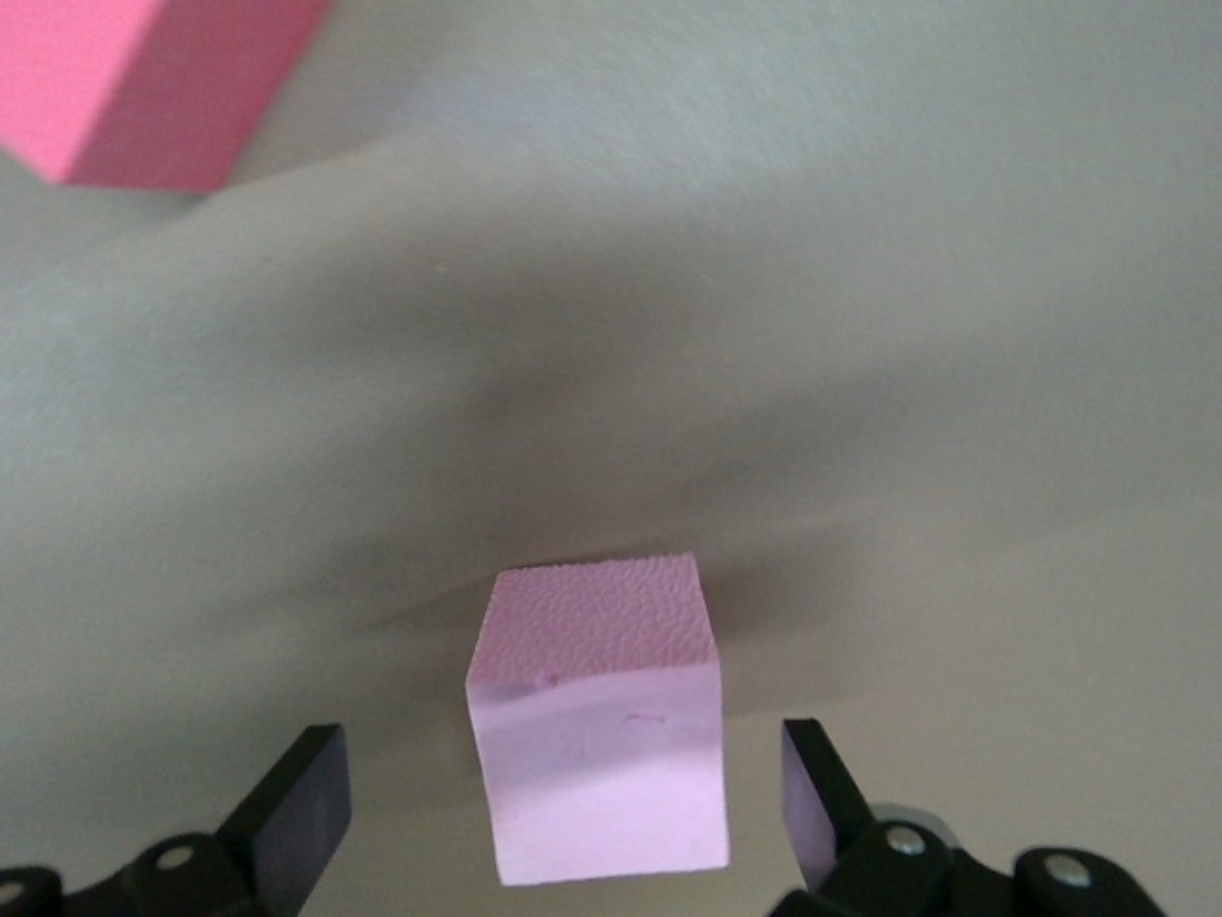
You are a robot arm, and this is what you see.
What length does the pink block at (596,669) have? [inches]
3
Would you mind estimating how wide the pink block at (596,669) is? [inches]
2
